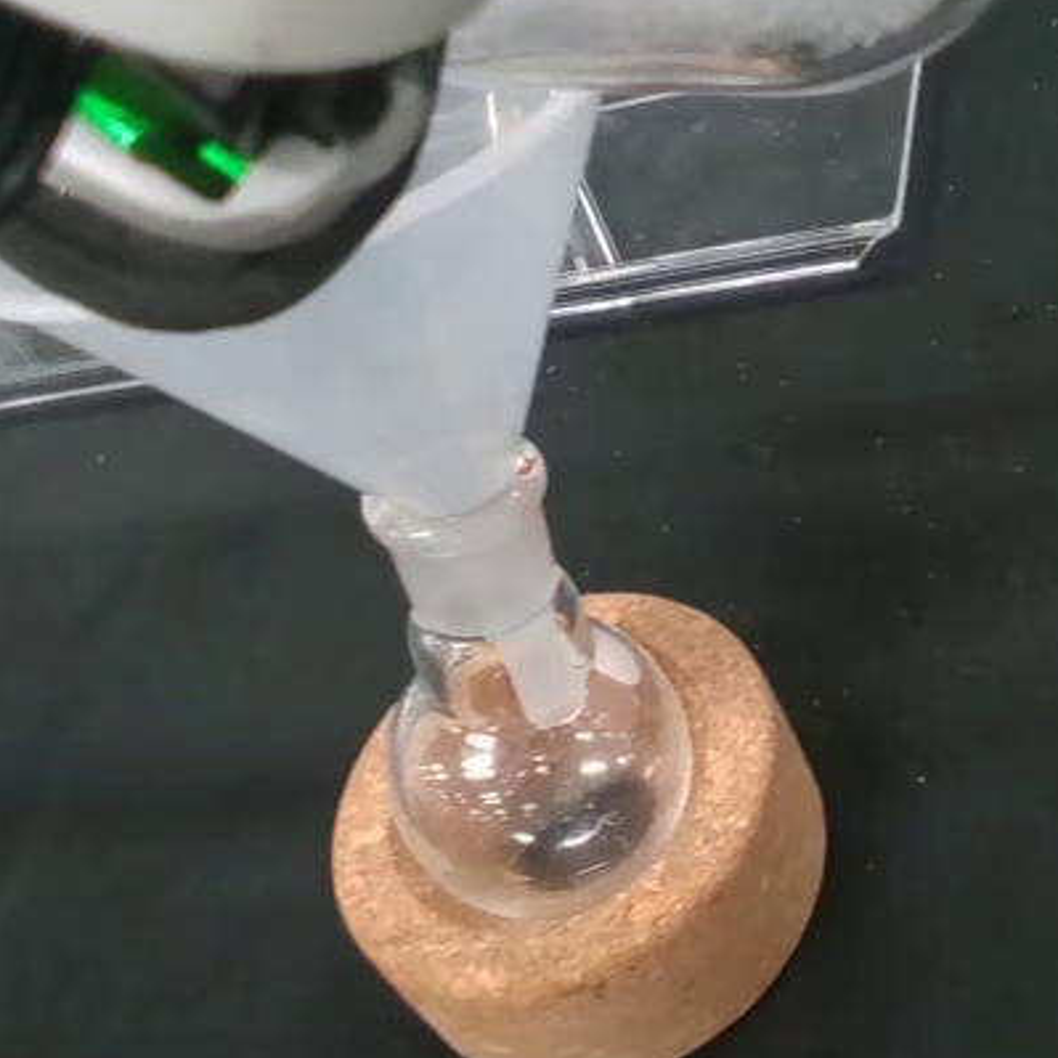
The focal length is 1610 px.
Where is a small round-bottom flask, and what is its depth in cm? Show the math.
Location: (539, 743)
Opposite edges: (393, 730), (640, 649)
Apparent span = sqrt((640 - 393)^2 + (730 - 649)^2) = 260 px
Real span ≈ 4.1 cm
Depth = focal length * real span / apparent span = 1610 * 4.1 / 260 = 25.4 cm
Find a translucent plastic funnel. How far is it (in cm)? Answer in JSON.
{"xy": [393, 380], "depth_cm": 18.8}
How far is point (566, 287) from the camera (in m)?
0.401
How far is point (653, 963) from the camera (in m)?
0.237
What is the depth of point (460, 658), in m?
0.234
